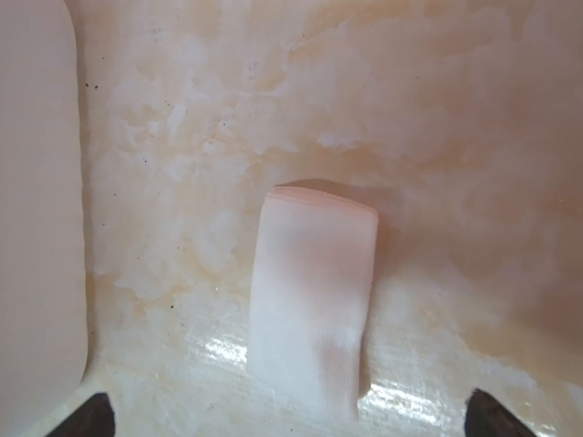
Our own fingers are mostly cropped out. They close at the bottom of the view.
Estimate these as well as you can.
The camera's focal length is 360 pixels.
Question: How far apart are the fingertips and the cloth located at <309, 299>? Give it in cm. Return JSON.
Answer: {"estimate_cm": 5.6}

